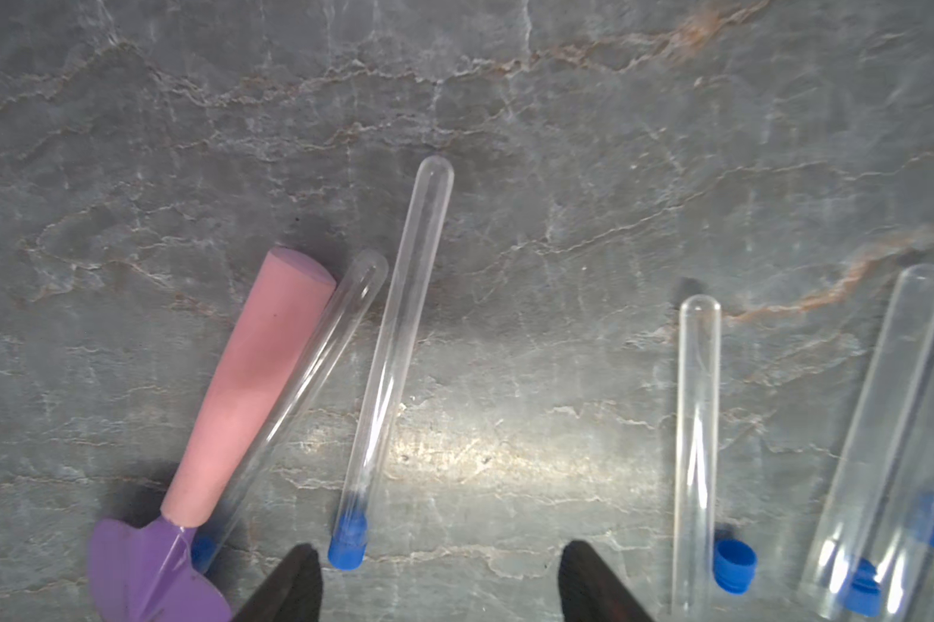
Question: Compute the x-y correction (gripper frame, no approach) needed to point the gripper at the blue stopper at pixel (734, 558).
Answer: Right 13.4 centimetres, then down 7.2 centimetres

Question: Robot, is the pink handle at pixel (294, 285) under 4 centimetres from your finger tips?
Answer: No

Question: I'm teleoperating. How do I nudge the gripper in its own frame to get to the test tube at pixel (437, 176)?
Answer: Right 0.2 centimetres, then up 7.2 centimetres, then forward 9.5 centimetres

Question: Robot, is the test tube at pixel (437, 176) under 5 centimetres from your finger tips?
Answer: No

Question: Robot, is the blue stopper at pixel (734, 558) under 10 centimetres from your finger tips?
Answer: No

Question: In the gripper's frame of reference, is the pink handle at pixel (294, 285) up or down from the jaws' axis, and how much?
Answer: Up 4.3 centimetres

